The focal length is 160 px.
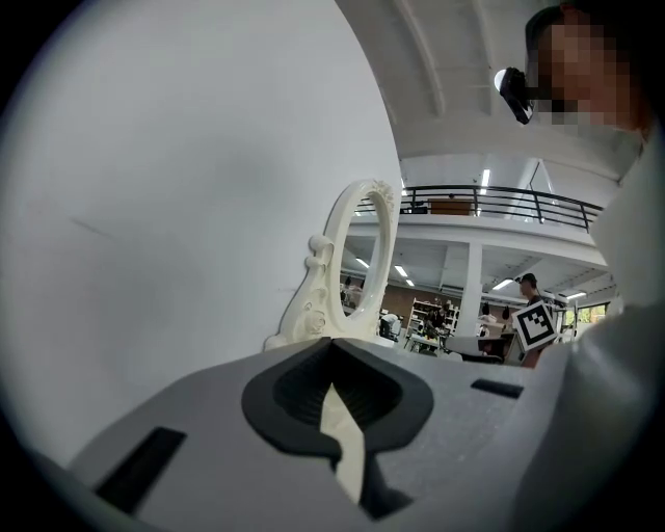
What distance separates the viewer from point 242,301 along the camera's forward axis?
11.77 inches

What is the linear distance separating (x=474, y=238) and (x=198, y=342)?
3.324m

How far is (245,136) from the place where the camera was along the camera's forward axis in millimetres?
240

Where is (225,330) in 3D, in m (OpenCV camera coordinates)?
(-0.219, 0.138, 0.271)

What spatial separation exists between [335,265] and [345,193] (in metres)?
0.251

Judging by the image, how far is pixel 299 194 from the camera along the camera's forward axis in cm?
38.4

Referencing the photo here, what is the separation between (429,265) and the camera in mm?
3934

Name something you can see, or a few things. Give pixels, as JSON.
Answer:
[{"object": "white wall", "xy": [187, 187]}]

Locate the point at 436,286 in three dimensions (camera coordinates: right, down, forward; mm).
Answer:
(4317, 918, 5745)

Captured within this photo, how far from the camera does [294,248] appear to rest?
1.297ft

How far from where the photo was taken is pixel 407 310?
256.50 inches

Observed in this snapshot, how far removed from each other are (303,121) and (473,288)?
2.920 meters

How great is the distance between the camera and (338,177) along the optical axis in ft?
1.632

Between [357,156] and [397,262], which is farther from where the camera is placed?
[397,262]

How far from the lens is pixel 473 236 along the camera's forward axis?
2.128m

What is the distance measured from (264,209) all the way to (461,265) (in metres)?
4.266

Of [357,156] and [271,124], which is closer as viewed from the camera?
[271,124]

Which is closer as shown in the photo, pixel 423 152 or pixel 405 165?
pixel 423 152
